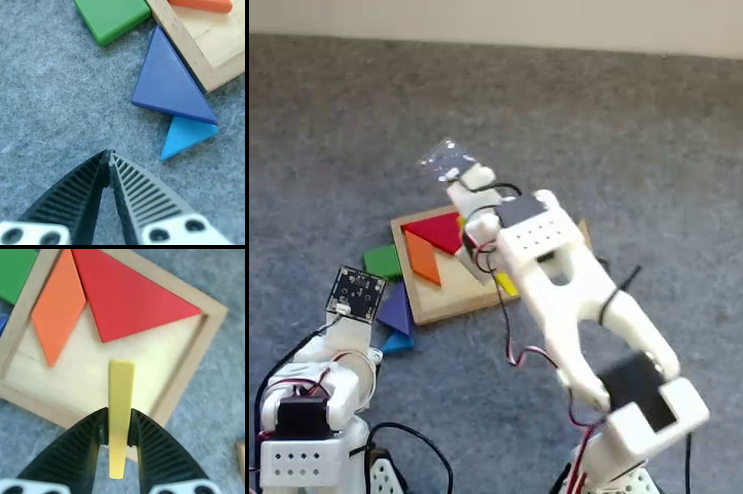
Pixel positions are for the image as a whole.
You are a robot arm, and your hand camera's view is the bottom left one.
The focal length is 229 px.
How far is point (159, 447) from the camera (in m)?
0.094
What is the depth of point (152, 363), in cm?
16.1
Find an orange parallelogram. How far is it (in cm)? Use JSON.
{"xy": [58, 313], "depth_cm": 14.5}
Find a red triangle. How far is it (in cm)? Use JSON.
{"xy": [128, 300], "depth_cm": 14.7}
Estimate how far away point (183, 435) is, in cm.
17.2
